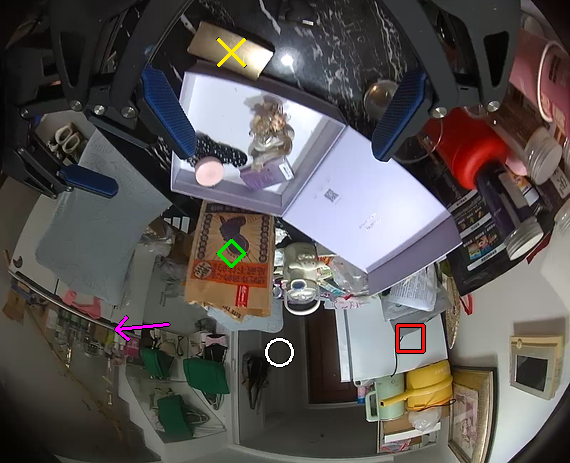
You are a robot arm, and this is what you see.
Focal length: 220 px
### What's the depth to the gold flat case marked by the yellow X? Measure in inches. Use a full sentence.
The gold flat case marked by the yellow X has a depth from the camera of 7.2 inches.

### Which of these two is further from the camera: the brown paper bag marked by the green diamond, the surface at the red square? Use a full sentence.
Of the brown paper bag marked by the green diamond and the surface at the red square, the more distant from the viewpoint is the surface at the red square.

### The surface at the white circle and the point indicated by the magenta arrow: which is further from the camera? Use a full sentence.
Between the surface at the white circle and the point indicated by the magenta arrow, the object deeper in the scene is the surface at the white circle.

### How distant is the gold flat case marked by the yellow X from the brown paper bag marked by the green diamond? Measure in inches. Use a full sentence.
The brown paper bag marked by the green diamond and the gold flat case marked by the yellow X are 11.7 inches apart.

